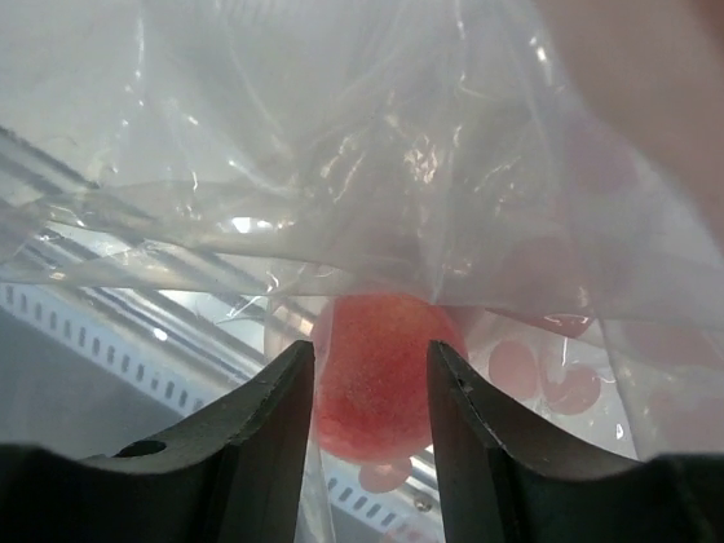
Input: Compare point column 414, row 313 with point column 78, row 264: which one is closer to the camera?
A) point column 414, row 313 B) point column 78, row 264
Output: A)
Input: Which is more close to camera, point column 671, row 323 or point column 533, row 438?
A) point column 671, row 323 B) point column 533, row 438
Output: B)
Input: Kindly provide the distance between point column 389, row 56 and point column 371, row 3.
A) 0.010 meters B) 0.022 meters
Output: B)
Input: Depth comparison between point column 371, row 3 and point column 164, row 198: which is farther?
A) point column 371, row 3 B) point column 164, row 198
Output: B)
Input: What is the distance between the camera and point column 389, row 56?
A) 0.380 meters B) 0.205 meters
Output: B)
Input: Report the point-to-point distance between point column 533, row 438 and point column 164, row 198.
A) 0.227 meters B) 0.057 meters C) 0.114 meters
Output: A)
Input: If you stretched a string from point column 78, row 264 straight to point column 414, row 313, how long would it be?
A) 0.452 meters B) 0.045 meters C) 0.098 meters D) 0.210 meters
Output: D)
